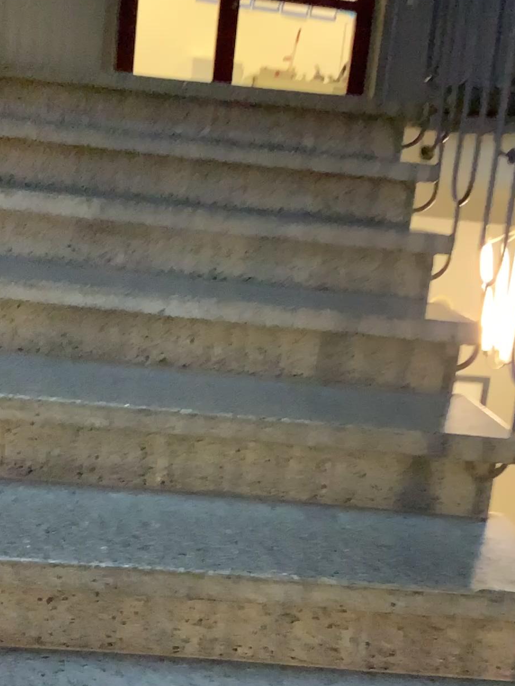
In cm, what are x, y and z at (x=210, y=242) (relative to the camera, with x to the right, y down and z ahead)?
(-12, -25, 221)

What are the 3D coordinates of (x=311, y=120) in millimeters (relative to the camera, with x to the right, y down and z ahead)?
(153, -635, 2583)

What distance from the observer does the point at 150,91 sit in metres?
2.69

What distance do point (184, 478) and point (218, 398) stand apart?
0.18 m

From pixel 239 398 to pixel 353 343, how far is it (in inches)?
12.0

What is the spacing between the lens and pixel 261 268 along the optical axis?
2148 millimetres

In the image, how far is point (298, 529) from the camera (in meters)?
1.52

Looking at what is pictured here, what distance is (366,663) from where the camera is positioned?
1.42m

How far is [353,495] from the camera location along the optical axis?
1.67m

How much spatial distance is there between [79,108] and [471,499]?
5.26 feet

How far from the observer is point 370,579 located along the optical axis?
1.41 m

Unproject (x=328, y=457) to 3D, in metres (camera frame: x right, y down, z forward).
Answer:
(0.13, 0.21, 1.64)

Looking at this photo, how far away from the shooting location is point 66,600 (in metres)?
1.36

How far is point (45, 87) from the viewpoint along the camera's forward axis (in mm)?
2669

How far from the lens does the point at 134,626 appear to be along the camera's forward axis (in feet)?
4.50

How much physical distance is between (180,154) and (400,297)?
2.49ft

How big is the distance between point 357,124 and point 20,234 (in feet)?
3.32
